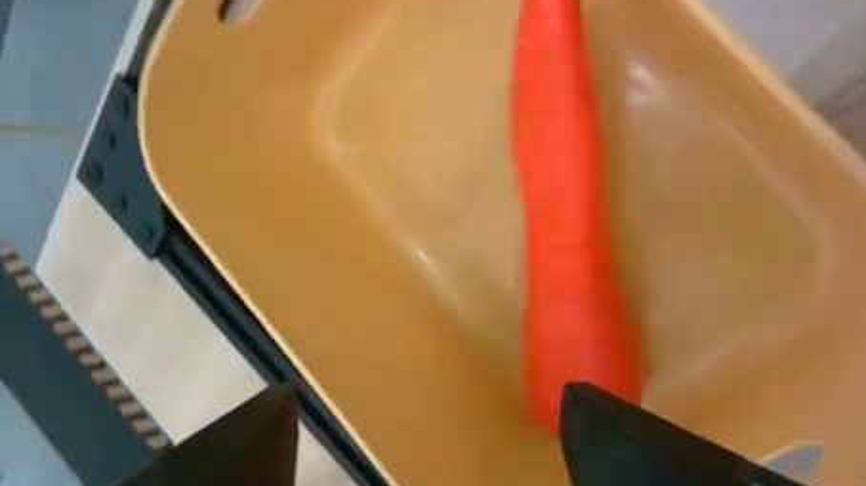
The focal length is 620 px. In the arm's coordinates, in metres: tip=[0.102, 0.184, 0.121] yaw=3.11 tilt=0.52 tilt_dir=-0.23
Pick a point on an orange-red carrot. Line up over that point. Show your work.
Orange-red carrot: at (567, 206)
Spot straight below the gripper: (567, 297)
Error right in the image ≈ -0.001 m
Error up in the image ≈ 0.029 m
Image right, in the arm's axes = (cos(yaw), sin(yaw)) = (cos(3.11), sin(3.11)) = (-1.000, 0.032)
Image up, in the arm's axes = (-sin(yaw), cos(yaw)) = (-0.032, -1.000)
Move = error right · image right + error up · image up = -0.001 · (-1.000, 0.032) + 0.029 · (-0.032, -1.000) = (0.000, -0.029) m
Target = tip + move = (0.102, 0.184) + (0.000, -0.029) = (0.102, 0.155) m
Length of the move = √(0.000² + (-0.029)²) = 0.029 m
Lined up before moving (within 0.02 m)? 0.029 ≥ 0.02, so no
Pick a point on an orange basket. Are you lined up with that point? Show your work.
Orange basket: at (386, 168)
Spot straight below the gripper: (567, 297)
Error right in the image ≈ -0.078 m
Error up in the image ≈ 0.039 m
Image right, in the arm's axes = (cos(yaw), sin(yaw)) = (cos(3.11), sin(3.11)) = (-1.000, 0.032)
Image up, in the arm's axes = (-sin(yaw), cos(yaw)) = (-0.032, -1.000)
Move = error right · image right + error up · image up = -0.078 · (-1.000, 0.032) + 0.039 · (-0.032, -1.000) = (0.077, -0.041) m
Target = tip + move = (0.102, 0.184) + (0.077, -0.041) = (0.179, 0.143) m
Length of the move = √(0.077² + (-0.041)²) = 0.087 m
Lined up (within 0.02 m)? 0.087 ≥ 0.02, so no
